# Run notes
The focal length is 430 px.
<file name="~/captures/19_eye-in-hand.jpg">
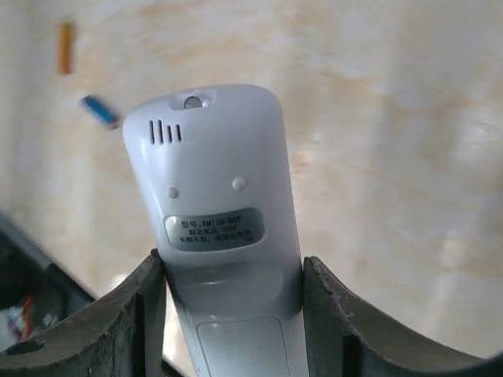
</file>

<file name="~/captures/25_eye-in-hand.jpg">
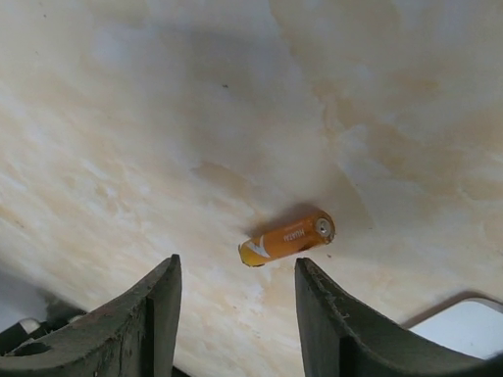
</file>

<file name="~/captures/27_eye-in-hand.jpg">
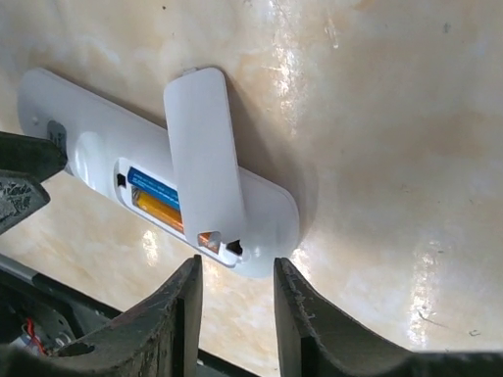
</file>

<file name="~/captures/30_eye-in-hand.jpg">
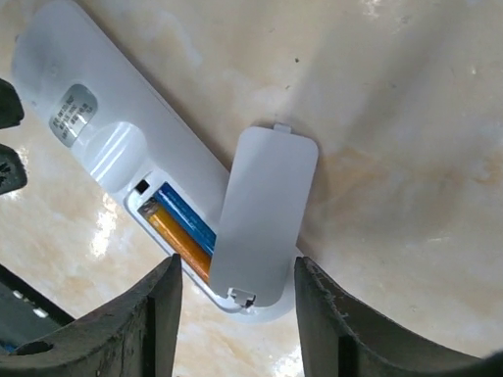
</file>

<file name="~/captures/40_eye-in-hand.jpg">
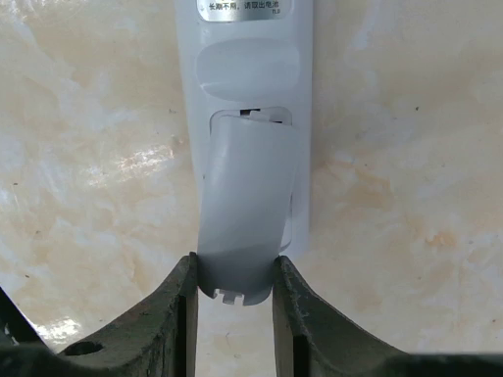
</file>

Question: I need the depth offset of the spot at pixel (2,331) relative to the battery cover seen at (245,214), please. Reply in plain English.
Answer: The spot at pixel (2,331) is 0.077 m farther back.

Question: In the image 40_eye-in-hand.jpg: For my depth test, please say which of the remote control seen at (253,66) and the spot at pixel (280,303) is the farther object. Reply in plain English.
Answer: The remote control seen at (253,66), I'd say.

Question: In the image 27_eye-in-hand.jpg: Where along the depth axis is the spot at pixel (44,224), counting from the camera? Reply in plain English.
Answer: 0.288 m or so.

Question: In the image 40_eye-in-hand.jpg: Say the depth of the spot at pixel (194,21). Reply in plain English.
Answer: Its depth is about 0.134 m.

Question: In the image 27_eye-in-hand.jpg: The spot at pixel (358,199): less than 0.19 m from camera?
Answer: Yes

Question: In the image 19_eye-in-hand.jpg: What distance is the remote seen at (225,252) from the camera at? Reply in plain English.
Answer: That's 0.122 m.

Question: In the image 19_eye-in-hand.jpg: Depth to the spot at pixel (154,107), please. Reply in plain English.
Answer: I'd say 0.114 m.

